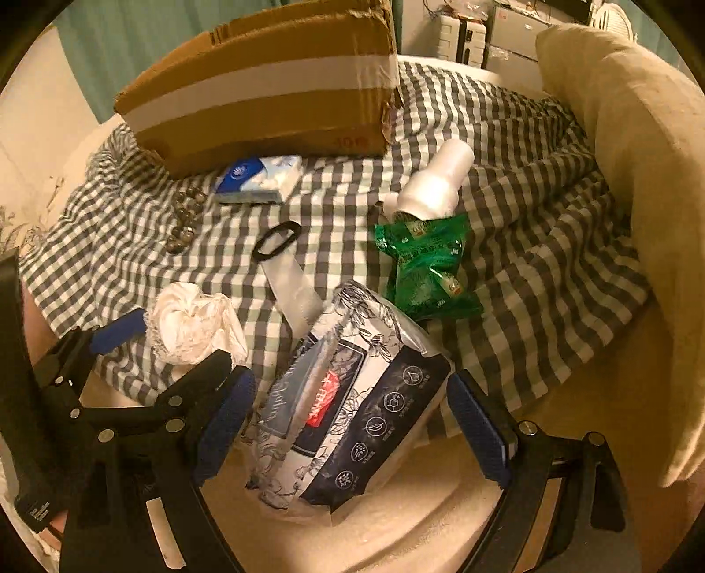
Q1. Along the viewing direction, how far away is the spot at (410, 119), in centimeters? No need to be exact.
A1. 26

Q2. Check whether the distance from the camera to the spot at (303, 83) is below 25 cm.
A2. yes

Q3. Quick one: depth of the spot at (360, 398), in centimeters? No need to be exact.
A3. 12

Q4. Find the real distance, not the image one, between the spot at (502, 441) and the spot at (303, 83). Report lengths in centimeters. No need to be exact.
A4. 26

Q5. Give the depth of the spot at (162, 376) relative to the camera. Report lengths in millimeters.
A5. 162

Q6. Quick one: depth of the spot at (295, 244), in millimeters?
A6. 216

